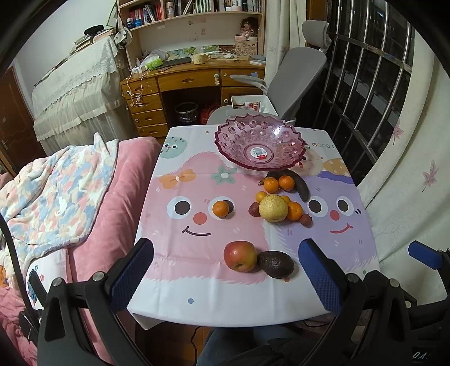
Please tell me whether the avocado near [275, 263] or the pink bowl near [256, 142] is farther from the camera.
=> The pink bowl.
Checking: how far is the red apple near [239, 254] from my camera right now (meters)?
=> 0.317 m.
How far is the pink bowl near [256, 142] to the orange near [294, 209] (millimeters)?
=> 290 mm.
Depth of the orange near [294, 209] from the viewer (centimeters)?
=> 39.1 cm.
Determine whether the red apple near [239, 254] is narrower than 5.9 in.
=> Yes.
